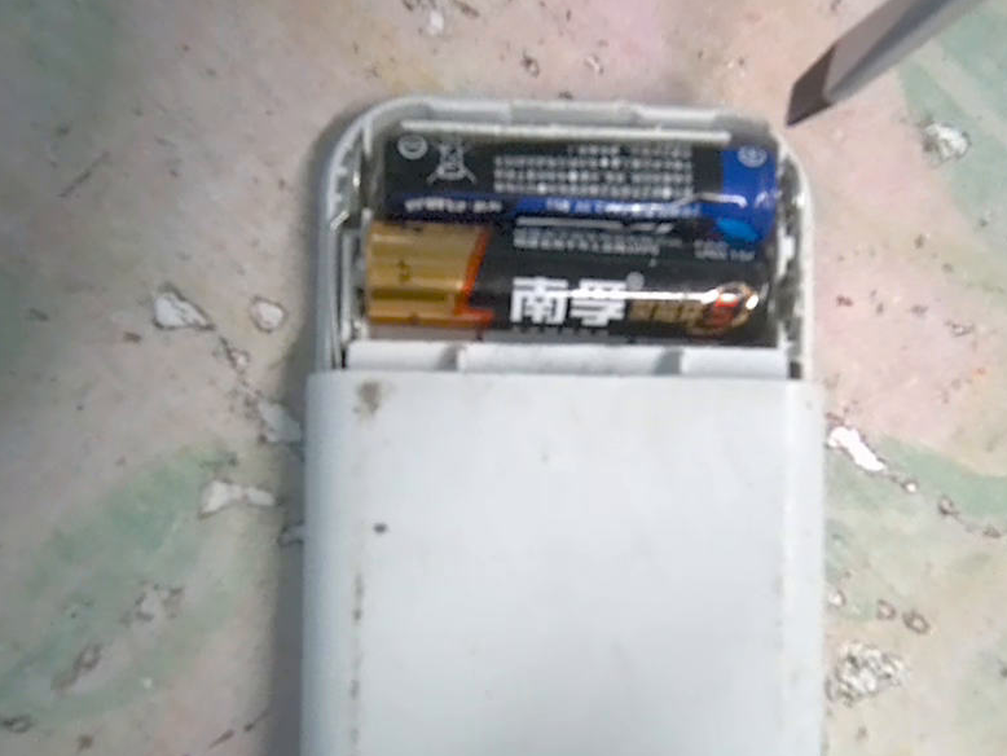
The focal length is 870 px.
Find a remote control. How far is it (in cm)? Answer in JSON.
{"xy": [557, 624], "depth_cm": 8.5}
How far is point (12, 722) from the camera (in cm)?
9.3
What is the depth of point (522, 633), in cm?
8.5
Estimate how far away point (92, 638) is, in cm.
9.5
